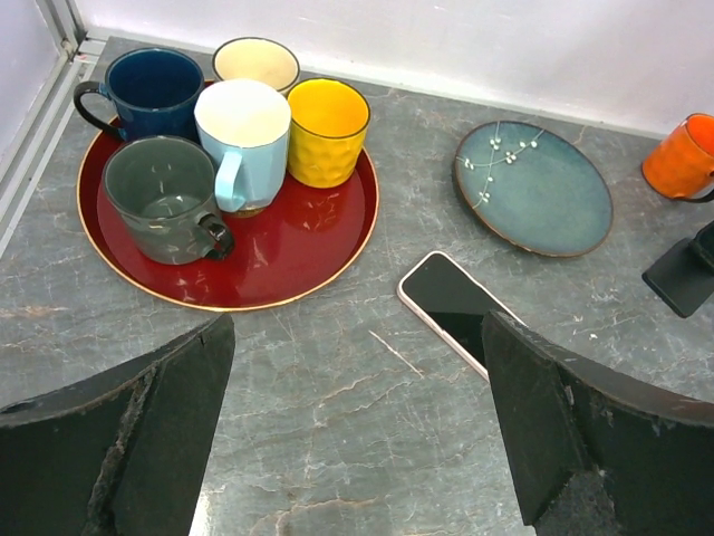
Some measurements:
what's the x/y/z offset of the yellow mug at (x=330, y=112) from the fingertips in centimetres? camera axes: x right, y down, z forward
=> -3.4, -19.3, 33.3
